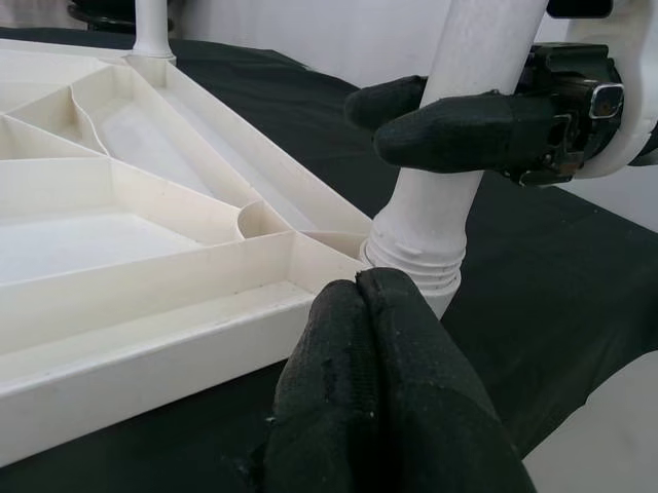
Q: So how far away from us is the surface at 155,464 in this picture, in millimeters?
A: 145 millimeters
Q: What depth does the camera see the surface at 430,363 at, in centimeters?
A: 6.4 centimeters
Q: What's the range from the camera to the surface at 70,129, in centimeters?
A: 33.3 centimeters
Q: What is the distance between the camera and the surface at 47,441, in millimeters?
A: 144 millimeters
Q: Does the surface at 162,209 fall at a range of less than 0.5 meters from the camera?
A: Yes
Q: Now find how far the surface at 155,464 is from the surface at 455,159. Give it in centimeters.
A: 15.5 centimeters
